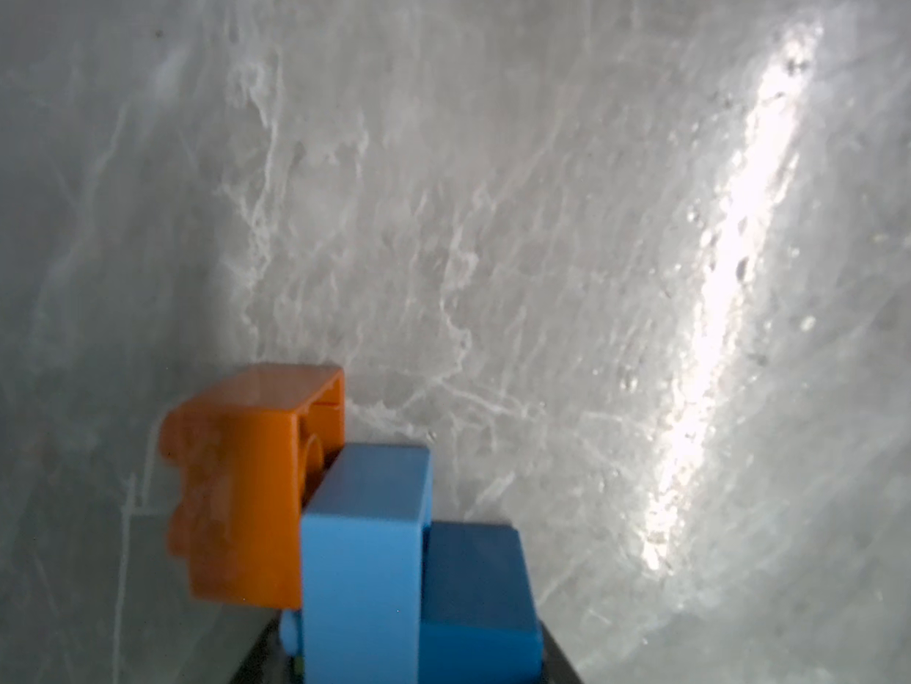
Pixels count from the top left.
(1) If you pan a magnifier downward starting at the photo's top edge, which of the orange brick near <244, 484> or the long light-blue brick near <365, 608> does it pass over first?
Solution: the orange brick
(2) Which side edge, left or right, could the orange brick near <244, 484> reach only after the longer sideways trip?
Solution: right
